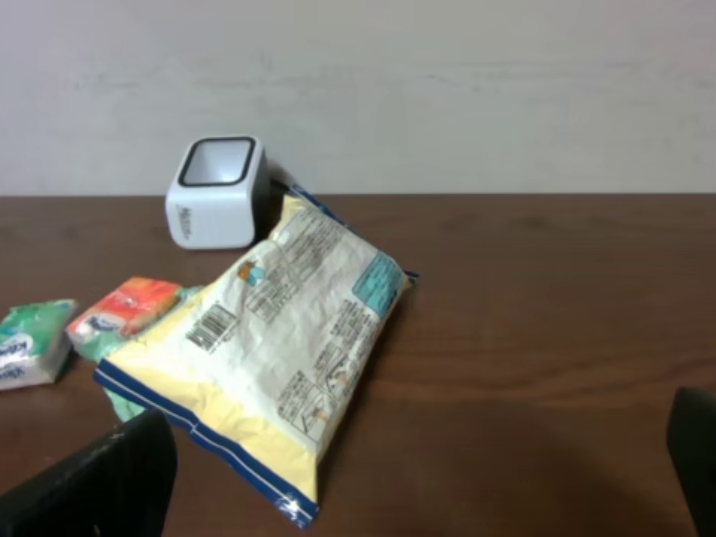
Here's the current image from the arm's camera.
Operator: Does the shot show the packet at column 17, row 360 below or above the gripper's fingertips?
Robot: In the shot, the packet at column 17, row 360 is above the gripper's fingertips.
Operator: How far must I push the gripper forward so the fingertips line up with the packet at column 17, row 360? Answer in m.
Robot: Looking down the gripper's axis, the fingertips are behind the packet at column 17, row 360 by 0.197 m.
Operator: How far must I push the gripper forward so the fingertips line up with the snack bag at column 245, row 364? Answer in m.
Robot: Looking down the gripper's axis, the fingertips are behind the snack bag at column 245, row 364 by 0.139 m.
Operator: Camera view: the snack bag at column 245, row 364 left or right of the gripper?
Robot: Horizontally, the snack bag at column 245, row 364 is offset from the gripper to the left.
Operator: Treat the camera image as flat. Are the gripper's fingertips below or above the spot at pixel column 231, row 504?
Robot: In the camera image, the gripper's fingertips are above the spot at pixel column 231, row 504.
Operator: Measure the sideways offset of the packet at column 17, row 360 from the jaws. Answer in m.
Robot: To be in line with the packet at column 17, row 360, the fingertips should slide 0.269 m left.
